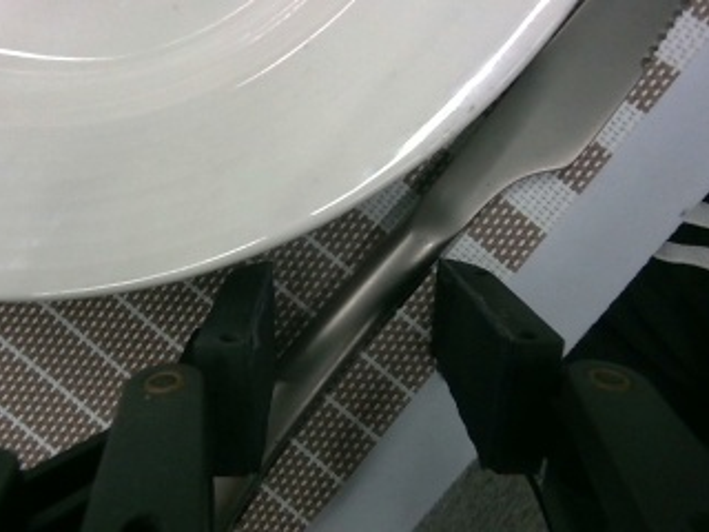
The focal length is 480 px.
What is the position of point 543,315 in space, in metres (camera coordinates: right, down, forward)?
(0.042, 0.011, 0.112)

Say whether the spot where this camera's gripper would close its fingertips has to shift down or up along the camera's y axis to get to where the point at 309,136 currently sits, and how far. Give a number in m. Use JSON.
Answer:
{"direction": "up", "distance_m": 0.029}

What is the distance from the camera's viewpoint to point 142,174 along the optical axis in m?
0.079

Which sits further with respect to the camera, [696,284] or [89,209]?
[696,284]

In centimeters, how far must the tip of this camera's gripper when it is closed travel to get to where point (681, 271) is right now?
16.7

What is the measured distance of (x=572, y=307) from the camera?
0.368ft

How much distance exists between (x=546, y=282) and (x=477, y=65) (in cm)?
5.5

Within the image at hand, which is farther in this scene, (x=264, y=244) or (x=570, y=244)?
(x=570, y=244)

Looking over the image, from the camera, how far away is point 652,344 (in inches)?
9.26

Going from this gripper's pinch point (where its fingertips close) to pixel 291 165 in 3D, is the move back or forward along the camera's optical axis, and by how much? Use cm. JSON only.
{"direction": "back", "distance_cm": 3.6}

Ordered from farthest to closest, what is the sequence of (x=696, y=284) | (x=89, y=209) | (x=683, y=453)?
1. (x=696, y=284)
2. (x=89, y=209)
3. (x=683, y=453)

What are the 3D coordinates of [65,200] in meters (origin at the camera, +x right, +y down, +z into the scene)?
(-0.049, -0.011, 0.077)

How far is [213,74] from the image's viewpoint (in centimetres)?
9.0

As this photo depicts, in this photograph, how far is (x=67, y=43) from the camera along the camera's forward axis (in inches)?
3.76

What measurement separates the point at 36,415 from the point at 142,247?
62 mm

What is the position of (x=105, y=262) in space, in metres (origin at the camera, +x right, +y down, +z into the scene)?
(-0.040, -0.001, 0.074)

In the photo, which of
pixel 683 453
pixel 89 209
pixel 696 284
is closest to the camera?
pixel 683 453

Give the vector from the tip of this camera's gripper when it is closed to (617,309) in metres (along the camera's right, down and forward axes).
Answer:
(0.123, 0.013, 0.123)

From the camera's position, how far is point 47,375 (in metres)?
0.105

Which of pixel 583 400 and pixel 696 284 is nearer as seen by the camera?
pixel 583 400

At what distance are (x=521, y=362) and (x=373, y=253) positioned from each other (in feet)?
0.150

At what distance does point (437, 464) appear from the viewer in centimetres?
11.2

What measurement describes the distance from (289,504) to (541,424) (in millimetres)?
64

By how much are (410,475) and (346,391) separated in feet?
0.081

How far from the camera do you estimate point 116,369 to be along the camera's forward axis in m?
0.105

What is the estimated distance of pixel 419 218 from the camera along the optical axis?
0.106m
